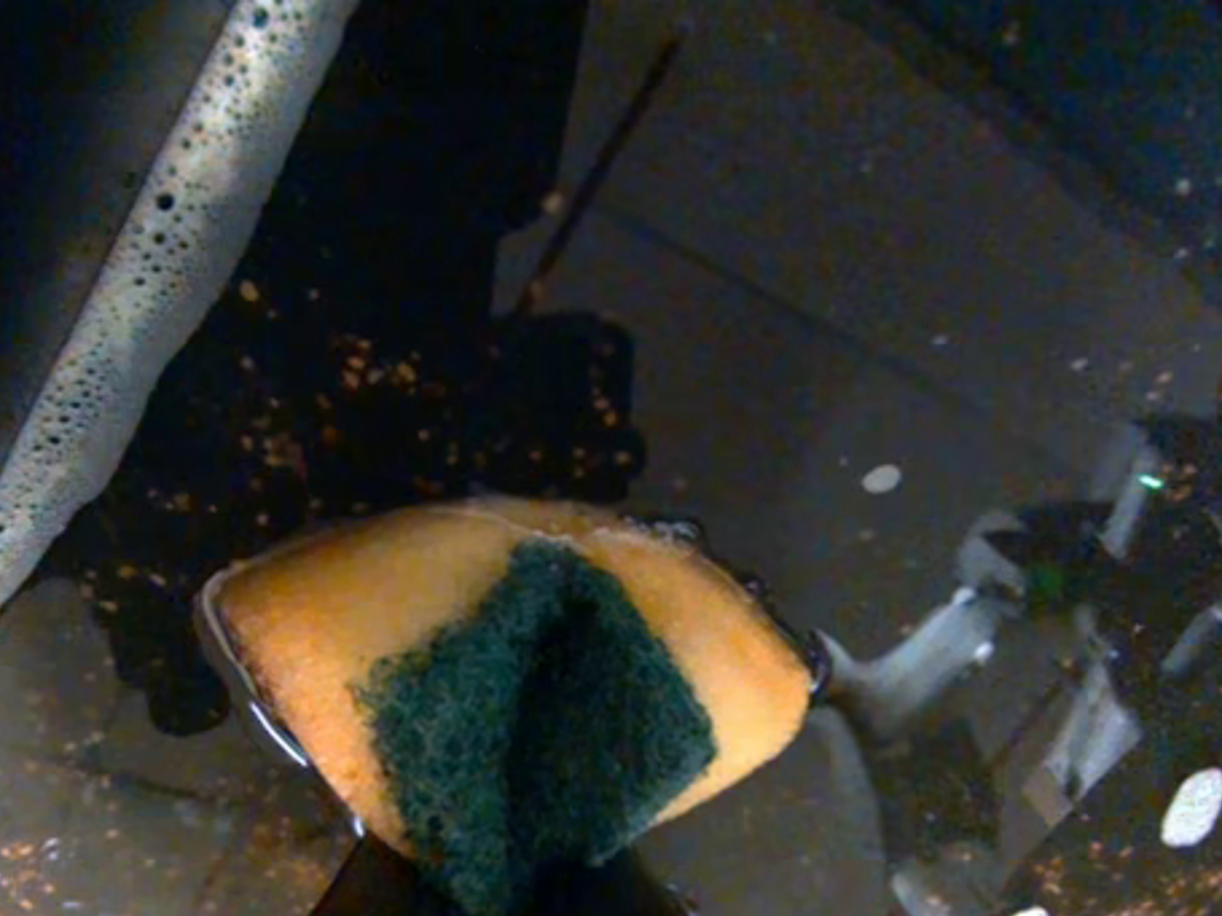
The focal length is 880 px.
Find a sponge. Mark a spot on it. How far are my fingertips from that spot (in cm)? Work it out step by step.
Where the fingertips would meet: at (485, 794), depth ≈ 9.5 cm
Sponge: at (530, 680), depth ≈ 7.6 cm
Forward = object depth - fingertip depth = 7.6 - 9.5 = -1.9 cm
Right of the fingertips ≈ 0.4 cm
Down from the fingertips ≈ -1.7 cm
Total distance = √(forward² + right² + down²) = √((-1.9)² + 0.4² + (-1.7)²) = 2.6 cm
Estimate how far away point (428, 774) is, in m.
0.07
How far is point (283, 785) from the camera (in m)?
0.09
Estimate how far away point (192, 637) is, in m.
0.08
